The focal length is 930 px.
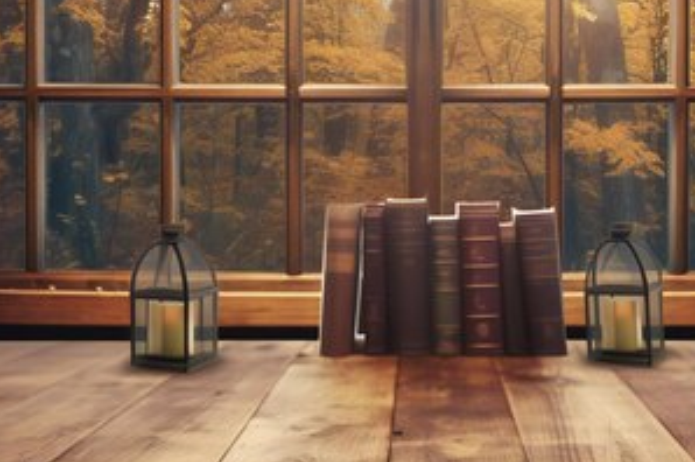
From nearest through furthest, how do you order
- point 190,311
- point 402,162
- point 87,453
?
point 87,453, point 190,311, point 402,162

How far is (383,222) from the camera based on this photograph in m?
1.79

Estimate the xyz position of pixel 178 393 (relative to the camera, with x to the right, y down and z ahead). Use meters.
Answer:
(-0.26, 0.25, 1.45)

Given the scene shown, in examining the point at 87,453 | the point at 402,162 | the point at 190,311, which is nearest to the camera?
the point at 87,453

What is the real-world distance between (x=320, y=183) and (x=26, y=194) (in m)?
0.72

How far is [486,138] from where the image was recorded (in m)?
2.30

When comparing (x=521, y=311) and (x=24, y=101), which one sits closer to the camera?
(x=521, y=311)

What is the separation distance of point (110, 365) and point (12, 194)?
2.85ft

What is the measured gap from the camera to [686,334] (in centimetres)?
210

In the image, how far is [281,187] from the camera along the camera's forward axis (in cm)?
232

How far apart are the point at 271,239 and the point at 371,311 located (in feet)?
2.27

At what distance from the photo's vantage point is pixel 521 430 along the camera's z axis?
46.1 inches

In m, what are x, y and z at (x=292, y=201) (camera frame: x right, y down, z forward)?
(-0.13, -0.07, 2.25)

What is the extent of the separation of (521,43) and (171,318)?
116 centimetres

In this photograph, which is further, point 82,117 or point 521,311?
point 82,117

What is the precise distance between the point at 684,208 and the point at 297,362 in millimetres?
1088

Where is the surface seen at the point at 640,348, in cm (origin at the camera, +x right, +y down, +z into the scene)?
(53, 21, 166)

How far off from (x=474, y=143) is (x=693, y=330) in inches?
27.0

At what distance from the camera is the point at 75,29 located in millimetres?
2373

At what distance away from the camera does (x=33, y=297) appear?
7.15 ft

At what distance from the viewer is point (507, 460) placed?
1.03 m

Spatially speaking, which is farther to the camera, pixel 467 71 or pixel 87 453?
pixel 467 71

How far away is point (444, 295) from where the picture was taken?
5.74 feet
